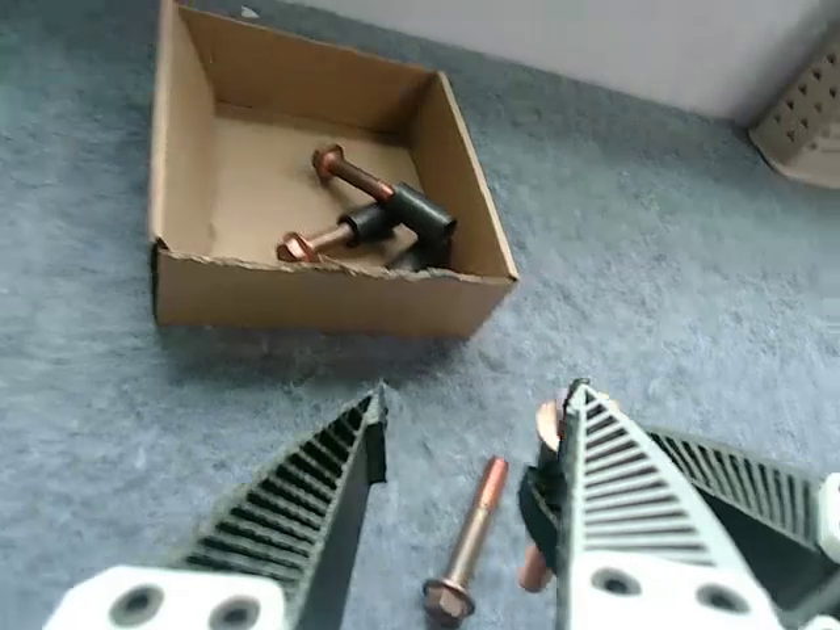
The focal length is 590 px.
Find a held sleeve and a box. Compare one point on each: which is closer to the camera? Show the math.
Held sleeve: at (537, 499), depth ≈ 13.8 cm
Box: at (328, 295), depth ≈ 24.8 cm
Compare the depths: 13.8 < 24.8
Answer: held sleeve
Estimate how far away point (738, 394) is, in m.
0.358
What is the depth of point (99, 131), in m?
0.294
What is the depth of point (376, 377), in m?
0.271
